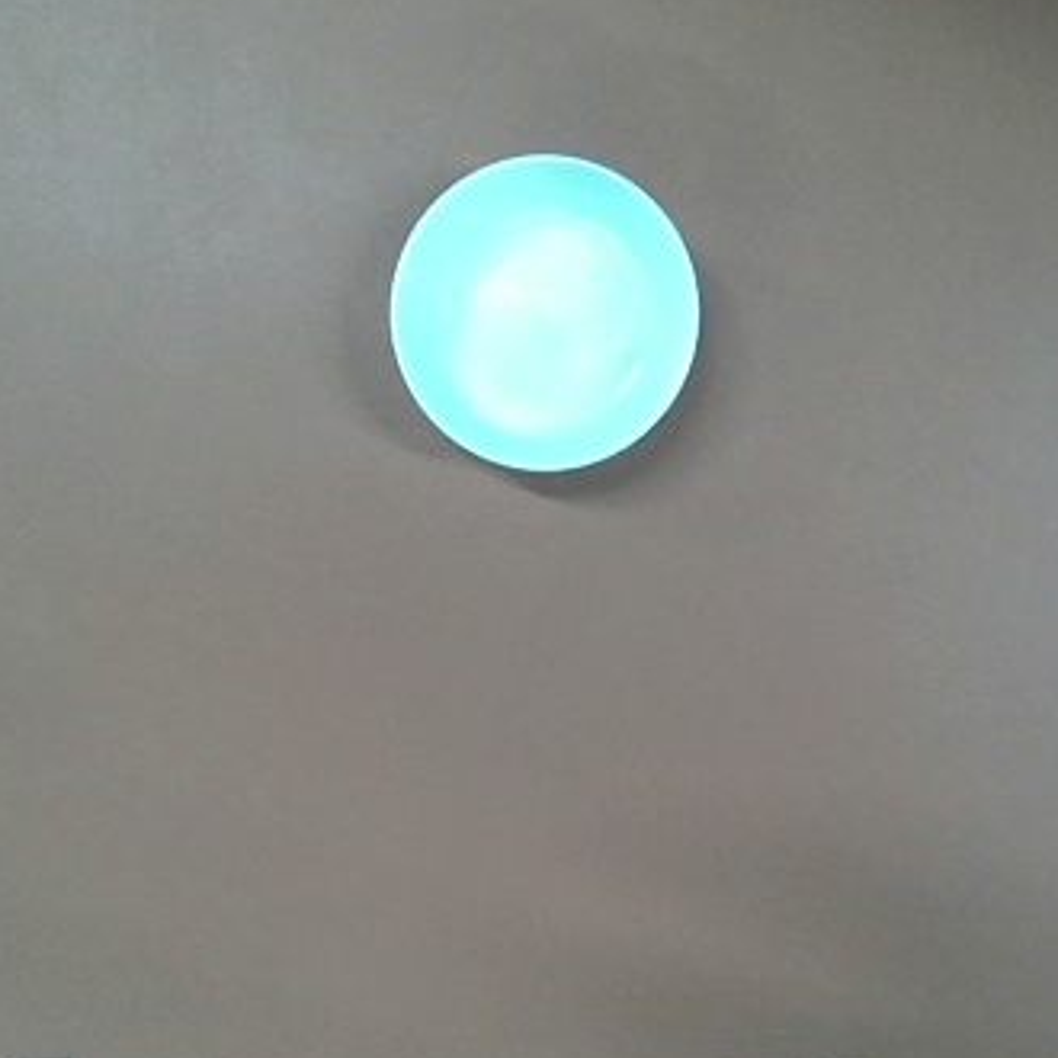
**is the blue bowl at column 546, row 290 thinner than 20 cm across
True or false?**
true

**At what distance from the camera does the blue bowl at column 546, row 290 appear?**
Estimated at 517 mm.

